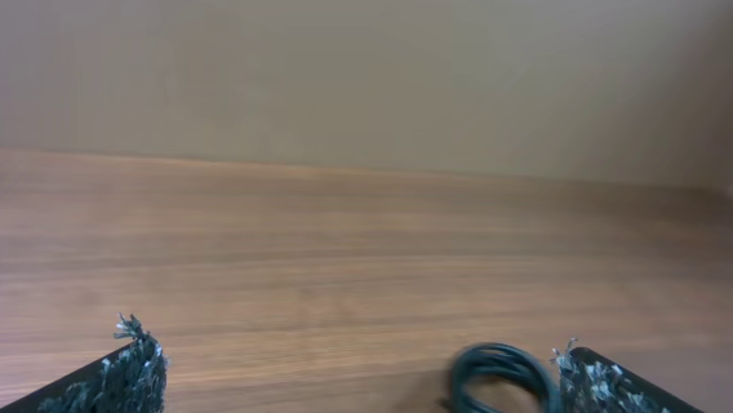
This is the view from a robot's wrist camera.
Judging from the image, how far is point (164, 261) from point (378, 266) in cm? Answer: 20.4 centimetres
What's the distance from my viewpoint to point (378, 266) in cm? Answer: 43.2 centimetres
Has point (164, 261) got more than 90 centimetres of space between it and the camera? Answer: nope
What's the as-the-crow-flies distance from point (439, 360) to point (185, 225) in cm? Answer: 29.1 centimetres
